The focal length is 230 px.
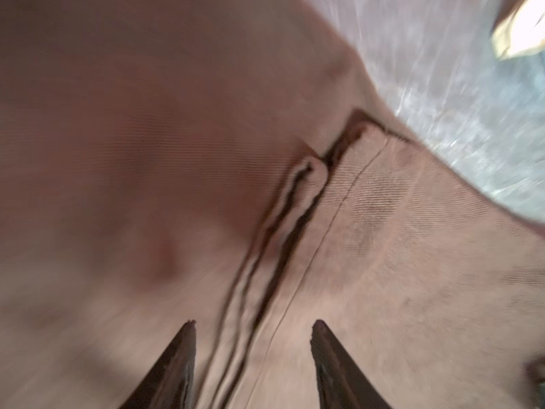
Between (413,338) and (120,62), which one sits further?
(413,338)

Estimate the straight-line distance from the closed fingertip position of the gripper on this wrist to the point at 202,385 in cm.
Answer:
7.7

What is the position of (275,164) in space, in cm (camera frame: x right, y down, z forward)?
(0.1, -2.0, 12.5)

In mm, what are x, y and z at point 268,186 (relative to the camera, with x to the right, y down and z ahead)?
(-3, -9, 126)

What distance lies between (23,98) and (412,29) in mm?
194

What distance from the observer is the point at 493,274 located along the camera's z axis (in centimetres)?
18.4

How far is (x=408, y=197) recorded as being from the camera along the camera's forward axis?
152 millimetres

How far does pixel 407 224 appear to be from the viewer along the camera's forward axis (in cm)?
15.5

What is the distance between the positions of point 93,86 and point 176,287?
0.10m

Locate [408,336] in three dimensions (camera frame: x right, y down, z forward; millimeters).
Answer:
(88, 81, 159)

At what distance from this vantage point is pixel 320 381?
8.7cm

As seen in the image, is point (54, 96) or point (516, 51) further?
point (516, 51)

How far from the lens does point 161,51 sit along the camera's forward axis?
0.10 m

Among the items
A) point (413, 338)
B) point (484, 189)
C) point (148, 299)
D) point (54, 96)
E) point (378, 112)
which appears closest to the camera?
point (54, 96)

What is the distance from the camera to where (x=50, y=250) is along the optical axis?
9.9 centimetres

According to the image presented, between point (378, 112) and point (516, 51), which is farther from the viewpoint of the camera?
point (516, 51)

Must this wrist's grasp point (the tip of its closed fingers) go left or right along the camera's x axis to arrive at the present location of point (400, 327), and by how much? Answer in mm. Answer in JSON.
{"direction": "right", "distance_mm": 90}

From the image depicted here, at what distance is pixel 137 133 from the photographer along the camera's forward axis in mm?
101

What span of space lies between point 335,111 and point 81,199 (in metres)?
0.13

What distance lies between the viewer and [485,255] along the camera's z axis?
0.595 ft

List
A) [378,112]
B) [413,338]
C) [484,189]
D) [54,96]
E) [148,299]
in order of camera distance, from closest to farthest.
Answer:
[54,96], [148,299], [378,112], [413,338], [484,189]

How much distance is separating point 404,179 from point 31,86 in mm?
192

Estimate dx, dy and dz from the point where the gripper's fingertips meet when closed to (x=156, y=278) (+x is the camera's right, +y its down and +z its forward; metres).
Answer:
(-0.053, -0.014, 0.023)

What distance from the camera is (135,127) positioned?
100 millimetres

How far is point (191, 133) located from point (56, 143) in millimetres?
57

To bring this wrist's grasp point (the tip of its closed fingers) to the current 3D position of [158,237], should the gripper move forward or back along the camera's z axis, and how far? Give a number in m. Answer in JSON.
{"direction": "forward", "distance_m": 0.020}

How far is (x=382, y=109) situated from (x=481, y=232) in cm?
12.0
